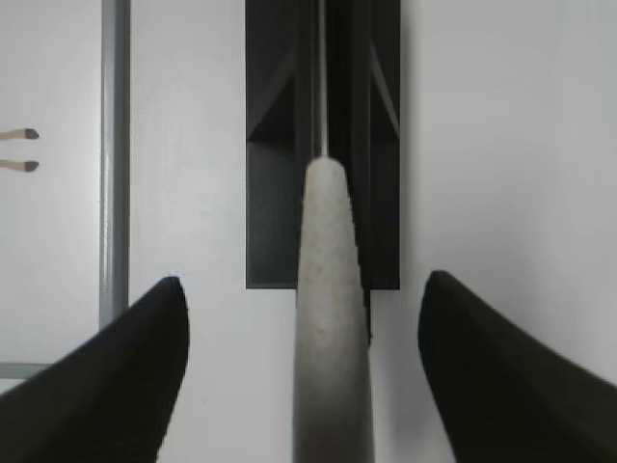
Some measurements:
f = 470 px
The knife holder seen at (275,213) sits twelve centimetres from the gripper's fingertips.
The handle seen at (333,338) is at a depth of ten centimetres.
